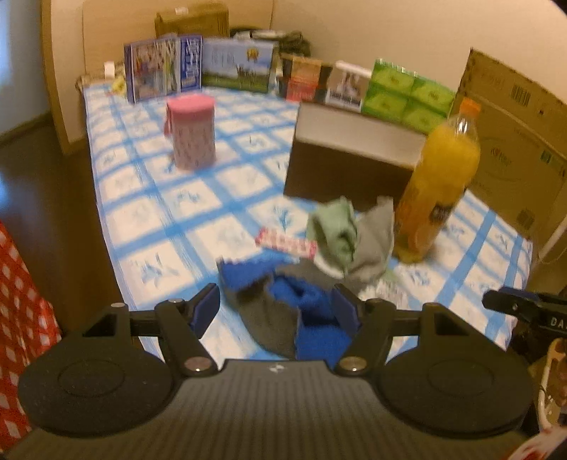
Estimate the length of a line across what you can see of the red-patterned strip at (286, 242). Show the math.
True size ≈ 9.1 cm
Opposite edges: (257, 234), (316, 251)
Size in pixels = √((316 − 257)² + (251 − 234)²) = 61 px
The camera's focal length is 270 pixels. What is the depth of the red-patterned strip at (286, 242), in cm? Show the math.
Distance from the camera = focal length × true size ÷ size in pixels = 270 × 9.1 ÷ 61 = 40.3 cm
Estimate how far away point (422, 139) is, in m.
0.59
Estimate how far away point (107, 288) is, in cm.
83.2
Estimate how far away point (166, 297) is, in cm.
30.5
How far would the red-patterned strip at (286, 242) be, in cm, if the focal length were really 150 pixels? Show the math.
Distance from the camera = focal length × true size ÷ size in pixels = 150 × 9.1 ÷ 61 = 22.4 cm
